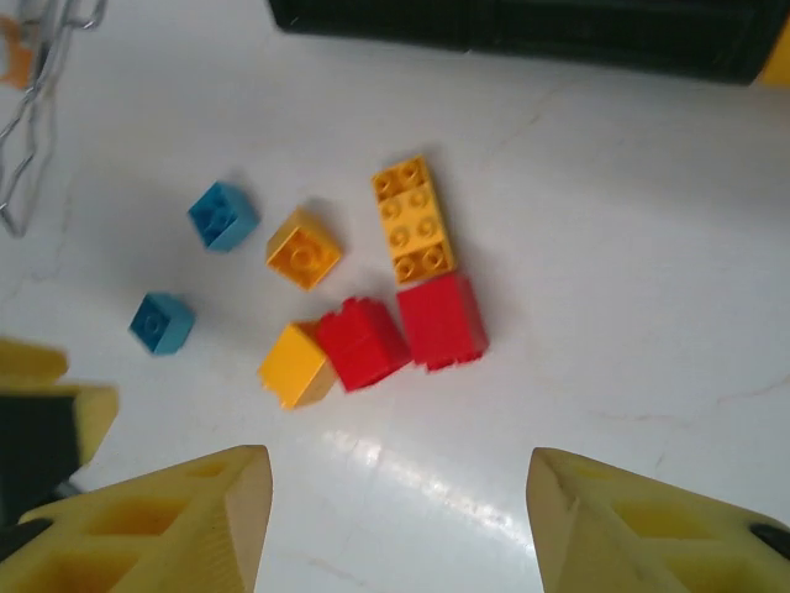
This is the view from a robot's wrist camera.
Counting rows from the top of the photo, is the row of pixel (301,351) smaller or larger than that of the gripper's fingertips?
The row number is smaller for pixel (301,351).
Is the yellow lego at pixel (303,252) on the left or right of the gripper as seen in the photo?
Left, judging by the image.
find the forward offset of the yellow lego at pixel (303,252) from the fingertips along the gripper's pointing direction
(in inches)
The yellow lego at pixel (303,252) is 7.7 in ahead.
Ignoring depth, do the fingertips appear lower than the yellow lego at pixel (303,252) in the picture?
Yes.
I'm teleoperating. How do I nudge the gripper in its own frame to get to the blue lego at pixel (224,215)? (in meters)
The fingertips will meet the blue lego at pixel (224,215) after a gripper-frame move of 0.113 m to the left, 0.022 m down and 0.233 m forward.
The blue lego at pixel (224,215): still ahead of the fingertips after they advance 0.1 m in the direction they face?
Yes.
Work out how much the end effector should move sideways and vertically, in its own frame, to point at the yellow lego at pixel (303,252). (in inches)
Aligning the claw with the yellow lego at pixel (303,252) in the gripper's own frame takes 2.2 in to the left and 1.3 in down.
